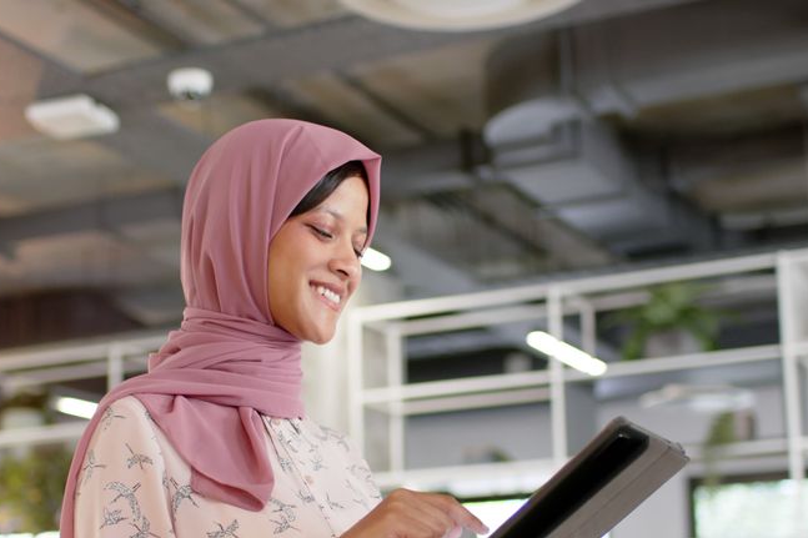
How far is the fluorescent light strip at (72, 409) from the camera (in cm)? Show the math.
Edge pixels: (52, 401), (95, 411)
Physical span ≈ 24.6 cm
Apparent span = sqrt((95 - 52)^2 + (411 - 401)^2) = 44 px
Focal length ≈ 1460 px
Depth = focal length * physical span / apparent span = 1460 * 24.6 / 44 = 816.3 cm
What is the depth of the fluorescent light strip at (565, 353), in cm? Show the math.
Edge pixels: (527, 334), (605, 373)
Physical span ≈ 40.1 cm
Apparent span = sqrt((605 - 527)^2 + (373 - 334)^2) = 87 px
Depth = focal length * physical span / apparent span = 1460 * 40.1 / 87 = 672.9 cm
